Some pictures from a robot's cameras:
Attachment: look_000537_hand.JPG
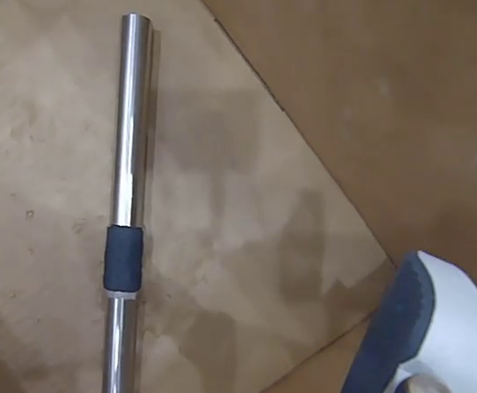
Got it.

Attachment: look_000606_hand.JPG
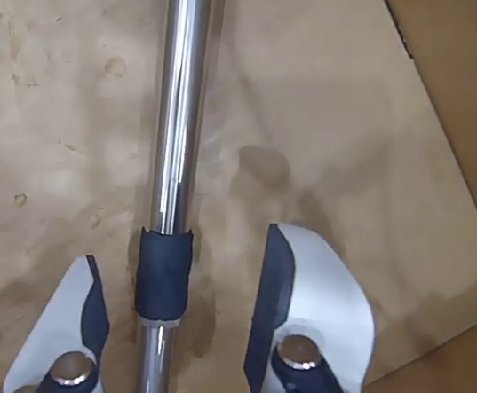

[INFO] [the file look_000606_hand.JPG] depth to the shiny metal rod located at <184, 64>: 138 mm
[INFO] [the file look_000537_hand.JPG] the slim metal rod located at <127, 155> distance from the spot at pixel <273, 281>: 104 mm
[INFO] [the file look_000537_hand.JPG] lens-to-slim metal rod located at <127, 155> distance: 224 mm
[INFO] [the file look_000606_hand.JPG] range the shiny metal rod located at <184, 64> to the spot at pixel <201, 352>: 122 mm
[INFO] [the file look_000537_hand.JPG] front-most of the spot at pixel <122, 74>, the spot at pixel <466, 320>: the spot at pixel <466, 320>
